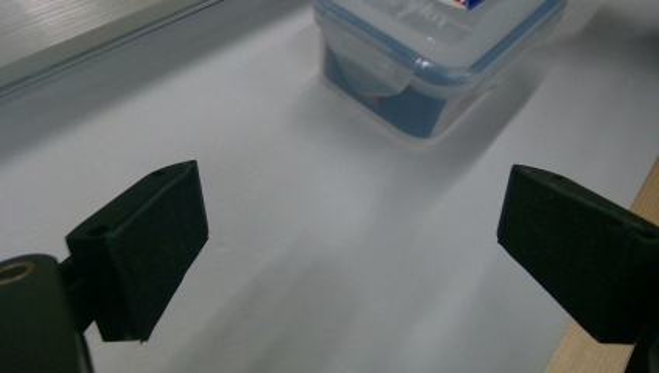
Q: Estimate the real-world distance between the point at (269, 300) and the point at (114, 320).
A: 6.9 cm
Q: Find the distance between the point at (114, 320) and the camera.
A: 6.7 cm
Q: How far off is the point at (199, 327) from whoever took this picture?
A: 12.4 cm
Q: Estimate depth: the point at (48, 201).
A: 14.6 cm
Q: The point at (527, 317) is how far from the point at (199, 327)?
A: 12.8 cm
Q: How far off is the point at (269, 300) from whoever took this picture?
A: 13.0 cm
Q: Find the distance between the point at (527, 317) and the camera.
A: 13.4 cm
